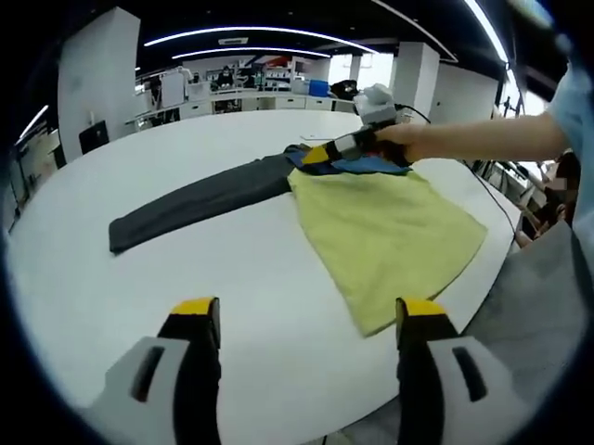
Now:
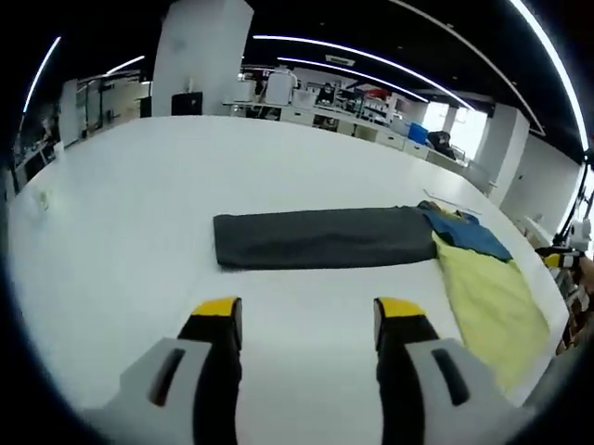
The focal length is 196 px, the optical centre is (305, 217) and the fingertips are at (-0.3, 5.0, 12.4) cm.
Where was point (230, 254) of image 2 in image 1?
[119, 243]
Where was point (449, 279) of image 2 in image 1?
[299, 205]
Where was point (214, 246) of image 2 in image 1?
[109, 241]
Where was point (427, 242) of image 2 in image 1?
[279, 179]
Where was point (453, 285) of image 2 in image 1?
[304, 209]
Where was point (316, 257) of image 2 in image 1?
[176, 220]
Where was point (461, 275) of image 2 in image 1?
[318, 199]
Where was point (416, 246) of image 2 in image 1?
[262, 187]
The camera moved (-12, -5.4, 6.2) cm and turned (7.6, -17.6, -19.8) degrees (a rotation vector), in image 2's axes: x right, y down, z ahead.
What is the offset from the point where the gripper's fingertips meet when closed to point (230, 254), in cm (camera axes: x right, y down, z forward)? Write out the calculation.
In image 1: (119, 243)
Lens distortion: too large to triangulate
Depth by eye ≈ 19.0 cm
Right of the camera ≈ -7.8 cm
Down from the camera ≈ 3.9 cm
Offset = (right, down, depth) − fingertips = (-7.8, 3.9, 19.0) − (-0.3, 5.0, 12.4) = (-7.5, -1.1, 6.6) cm
Between the fingers? no
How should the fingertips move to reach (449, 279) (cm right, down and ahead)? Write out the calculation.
In image 1: (299, 205)
Lens distortion: too large to triangulate
Depth by eye ≈ 20.7 cm
Right of the camera ≈ 20.0 cm
Down from the camera ≈ 8.6 cm
Offset = (right, down, depth) − fingertips = (20.0, 8.6, 20.7) − (-0.3, 5.0, 12.4) = (20.3, 3.6, 8.3) cm
Between the fingers? no
